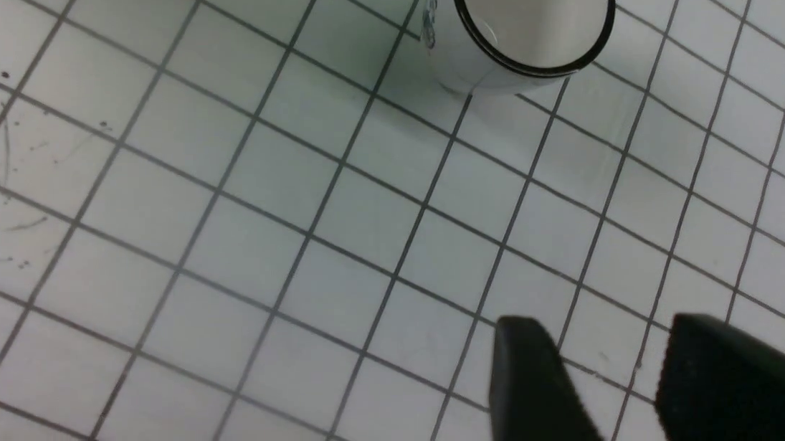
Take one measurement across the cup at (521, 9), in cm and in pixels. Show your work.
Physical size ≈ 8.3 cm
Edges: (424, 9), (614, 9)
Size in pixels = 614 - 424 = 190 px
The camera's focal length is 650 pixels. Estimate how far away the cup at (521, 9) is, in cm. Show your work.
Depth = focal length * physical size / size in pixels = 650 * 8.3 / 190 = 28.4 cm
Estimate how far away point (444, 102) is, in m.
0.343
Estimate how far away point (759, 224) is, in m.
0.390
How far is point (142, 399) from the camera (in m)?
0.279
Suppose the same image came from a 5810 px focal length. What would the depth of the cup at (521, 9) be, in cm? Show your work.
Depth = focal length * physical size / size in pixels = 5810 * 8.3 / 190 = 253.8 cm
